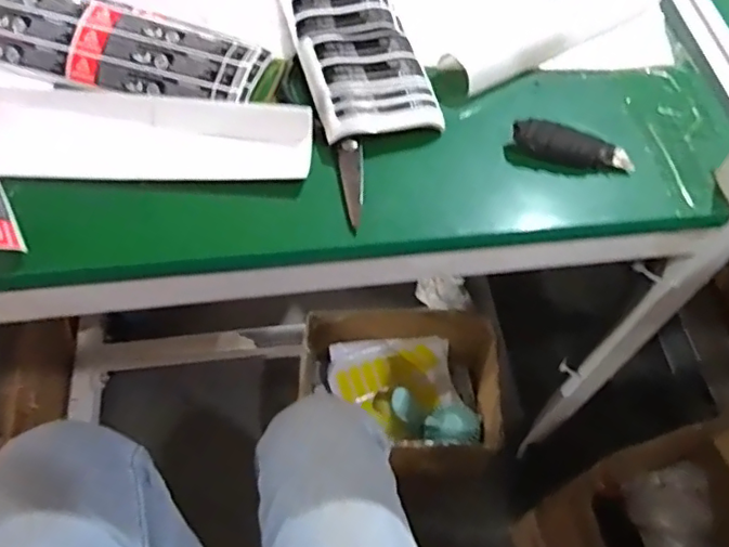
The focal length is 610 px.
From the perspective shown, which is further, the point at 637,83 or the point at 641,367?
the point at 641,367

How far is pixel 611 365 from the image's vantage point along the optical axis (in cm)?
74.1

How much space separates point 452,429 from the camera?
110.2 centimetres

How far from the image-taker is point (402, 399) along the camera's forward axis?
107.4cm

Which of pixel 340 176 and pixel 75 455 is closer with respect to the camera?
pixel 340 176

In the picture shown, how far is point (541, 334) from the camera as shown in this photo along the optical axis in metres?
1.260

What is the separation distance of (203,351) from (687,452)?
0.847 metres

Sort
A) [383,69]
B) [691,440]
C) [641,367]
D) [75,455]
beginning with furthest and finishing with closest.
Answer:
[641,367]
[691,440]
[75,455]
[383,69]

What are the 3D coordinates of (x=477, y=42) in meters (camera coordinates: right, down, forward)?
(0.100, -0.203, 0.533)

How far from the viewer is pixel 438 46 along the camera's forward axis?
1.727 ft

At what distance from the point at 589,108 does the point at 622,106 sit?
0.031 m

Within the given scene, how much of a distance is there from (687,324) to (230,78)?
1.024 m

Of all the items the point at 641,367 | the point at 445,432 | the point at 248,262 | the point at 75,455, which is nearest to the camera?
the point at 248,262

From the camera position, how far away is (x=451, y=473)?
102.6cm

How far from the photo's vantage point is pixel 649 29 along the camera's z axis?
0.555 metres

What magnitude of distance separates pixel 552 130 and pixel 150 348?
93.5cm

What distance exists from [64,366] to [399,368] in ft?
1.981

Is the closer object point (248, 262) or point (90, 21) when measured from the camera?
point (248, 262)

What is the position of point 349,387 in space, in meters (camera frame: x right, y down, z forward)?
(-0.027, 0.218, 1.168)

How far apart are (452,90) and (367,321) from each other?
2.205 feet

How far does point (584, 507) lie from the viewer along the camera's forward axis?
76.5 centimetres

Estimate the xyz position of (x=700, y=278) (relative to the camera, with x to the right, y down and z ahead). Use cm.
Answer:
(31.5, 0.5, 55.6)

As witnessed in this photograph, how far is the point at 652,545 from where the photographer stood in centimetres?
95.3
